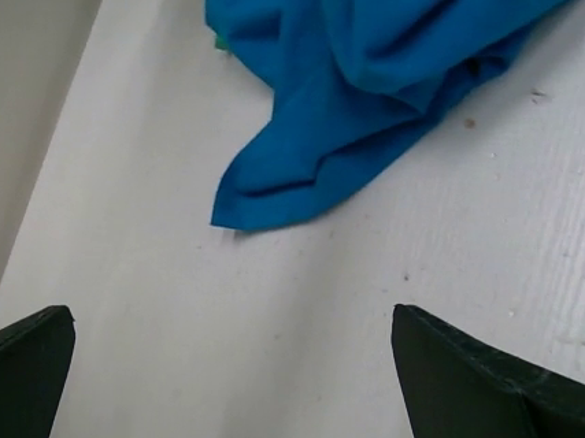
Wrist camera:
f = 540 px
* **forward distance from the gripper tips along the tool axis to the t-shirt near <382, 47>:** 11.2 cm
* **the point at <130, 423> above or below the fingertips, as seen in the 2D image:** below
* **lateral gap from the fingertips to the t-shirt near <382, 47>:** 5.8 cm right
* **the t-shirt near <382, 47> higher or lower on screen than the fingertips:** higher
